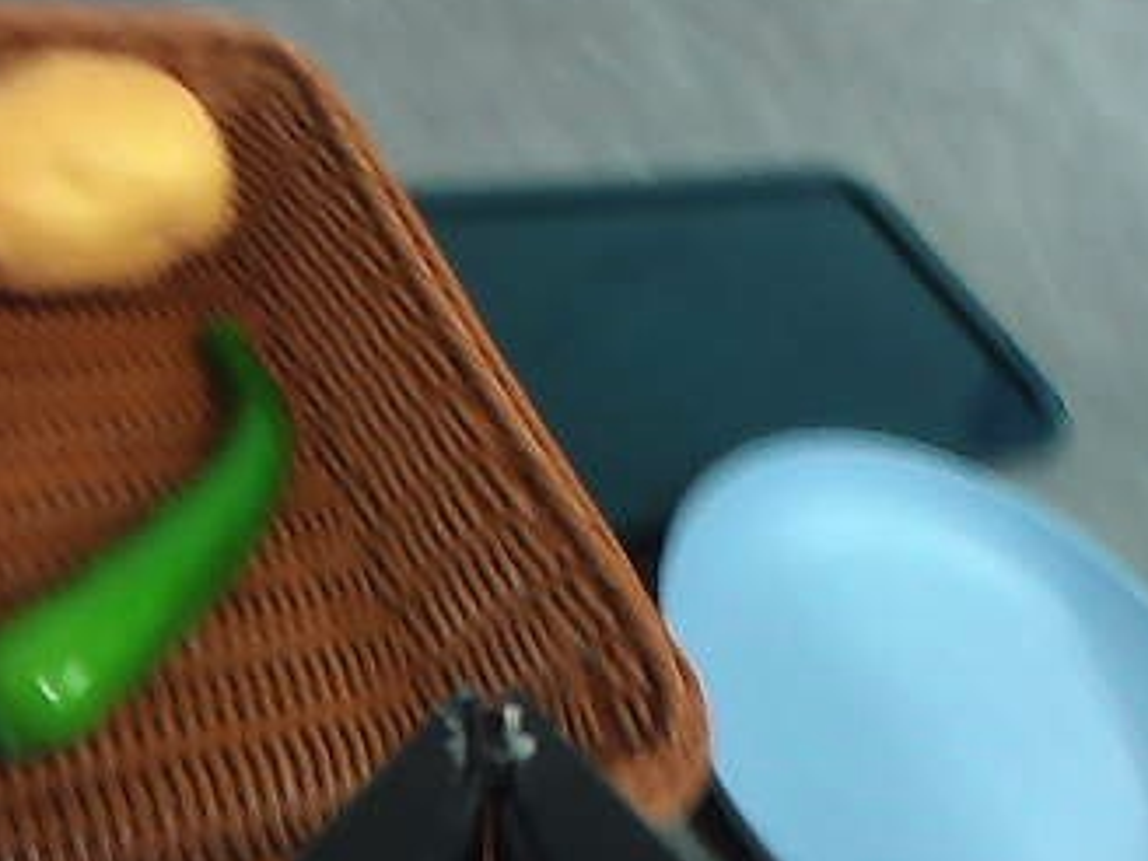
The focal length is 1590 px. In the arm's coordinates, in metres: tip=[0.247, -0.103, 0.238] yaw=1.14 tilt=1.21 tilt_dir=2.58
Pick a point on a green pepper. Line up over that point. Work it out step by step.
Green pepper: pixel (134, 589)
Spot straight below the gripper: below the image
Error right in the image ≈ -0.024 m
Error up in the image ≈ 0.165 m
Image right, in the arm's axes = (cos(yaw), sin(yaw)) = (cos(1.14), sin(1.14)) = (0.418, 0.909)
Image up, in the arm's axes = (-sin(yaw), cos(yaw)) = (-0.909, 0.418)
Move = error right · image right + error up · image up = -0.024 · (0.418, 0.909) + 0.165 · (-0.909, 0.418) = (-0.160, 0.047) m
Goal = tip + move = (0.247, -0.103) + (-0.160, 0.047) = (0.087, -0.056) m
Distance to move = √((-0.160)² + 0.047²) = 0.167 m
Lined up to begin with (within 0.02 m)? 0.167 ≥ 0.02, so no
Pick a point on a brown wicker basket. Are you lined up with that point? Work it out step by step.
Brown wicker basket: pixel (463, 456)
Spot straight below the gripper: below the image
Error right in the image ≈ 0.052 m
Error up in the image ≈ 0.226 m
Image right, in the arm's axes = (cos(yaw), sin(yaw)) = (cos(1.14), sin(1.14)) = (0.418, 0.909)
Image up, in the arm's axes = (-sin(yaw), cos(yaw)) = (-0.909, 0.418)
Move = error right · image right + error up · image up = 0.052 · (0.418, 0.909) + 0.226 · (-0.909, 0.418) = (-0.184, 0.142) m
Goal = tip + move = (0.247, -0.103) + (-0.184, 0.142) = (0.063, 0.039) m
Distance to move = √((-0.184)² + 0.142²) = 0.232 m
Lined up (within 0.02 m)? 0.232 ≥ 0.02, so no
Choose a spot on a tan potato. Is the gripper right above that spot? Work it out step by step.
Tan potato: pixel (68, 166)
Spot straight below the gripper: below the image
Error right in the image ≈ -0.065 m
Error up in the image ≈ 0.277 m
Image right, in the arm's axes = (cos(yaw), sin(yaw)) = (cos(1.14), sin(1.14)) = (0.418, 0.909)
Image up, in the arm's axes = (-sin(yaw), cos(yaw)) = (-0.909, 0.418)
Move = error right · image right + error up · image up = -0.065 · (0.418, 0.909) + 0.277 · (-0.909, 0.418) = (-0.279, 0.057) m
Goal = tip + move = (0.247, -0.103) + (-0.279, 0.057) = (-0.032, -0.046) m
Distance to move = √((-0.279)² + 0.057²) = 0.285 m
Lined up (within 0.02 m)? 0.285 ≥ 0.02, so no
